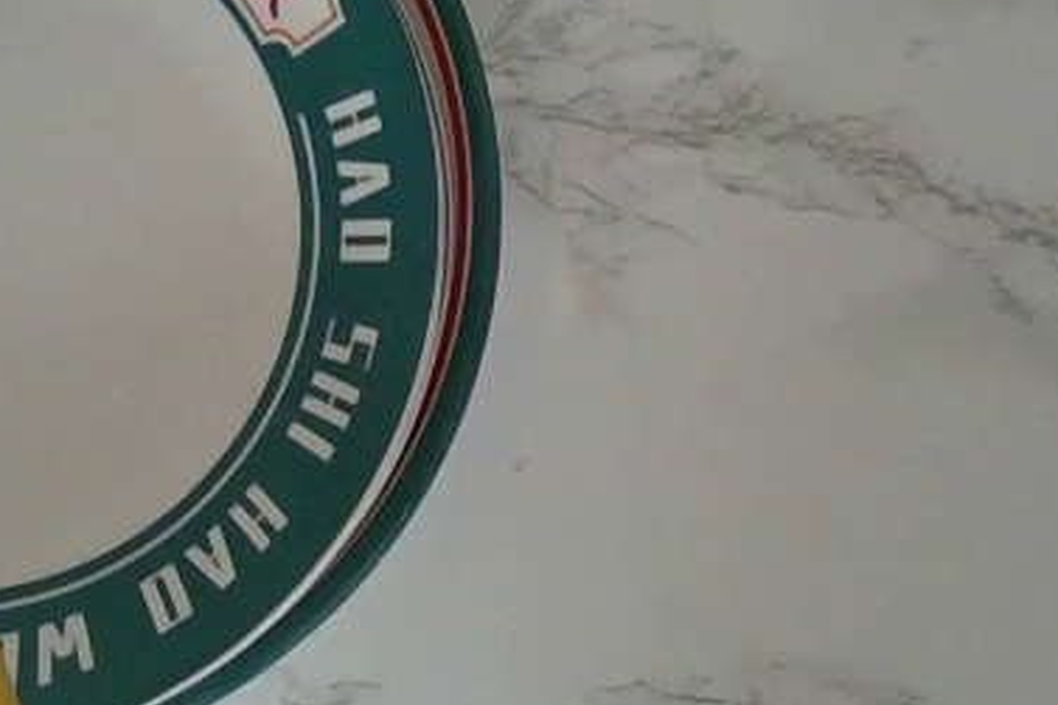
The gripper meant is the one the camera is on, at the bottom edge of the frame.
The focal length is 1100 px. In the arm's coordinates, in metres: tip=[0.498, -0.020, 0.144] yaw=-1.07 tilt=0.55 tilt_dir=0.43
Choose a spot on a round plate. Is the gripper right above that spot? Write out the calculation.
Round plate: pixel (1, 220)
Where the gripper would land: (547, 523)
Error right in the picture ≈ -0.101 m
Error up in the picture ≈ 0.057 m
Picture right, in the arm's axes = (cos(yaw), sin(yaw)) = (cos(-1.07), sin(-1.07)) = (0.480, -0.877)
Picture up, in the arm's axes = (-sin(yaw), cos(yaw)) = (0.877, 0.480)
Move = error right × picture right + error up × picture up = -0.101 × (0.480, -0.877) + 0.057 × (0.877, 0.480) = (0.002, 0.116) m
New position = tip + move = (0.498, -0.020) + (0.002, 0.116) = (0.500, 0.096) m
Distance to move = √(0.002² + 0.116²) = 0.116 m
Lined up (within 0.02 m)? 0.116 ≥ 0.02, so no
